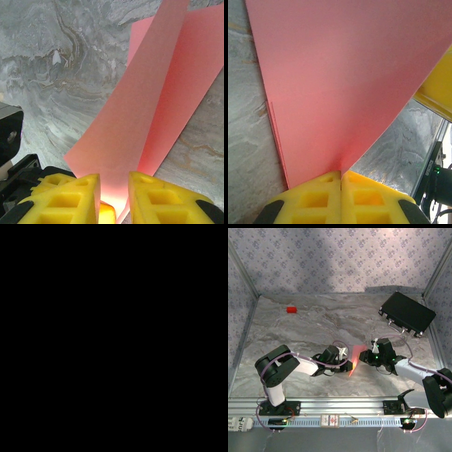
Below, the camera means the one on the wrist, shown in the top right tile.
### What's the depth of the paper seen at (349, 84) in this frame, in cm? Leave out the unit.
11.0

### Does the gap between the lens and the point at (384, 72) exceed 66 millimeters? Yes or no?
yes

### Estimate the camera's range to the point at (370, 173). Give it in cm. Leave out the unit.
16.1

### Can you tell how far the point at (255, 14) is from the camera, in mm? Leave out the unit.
76

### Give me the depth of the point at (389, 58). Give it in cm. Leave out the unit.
12.0

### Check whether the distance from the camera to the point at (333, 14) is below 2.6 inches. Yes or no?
no

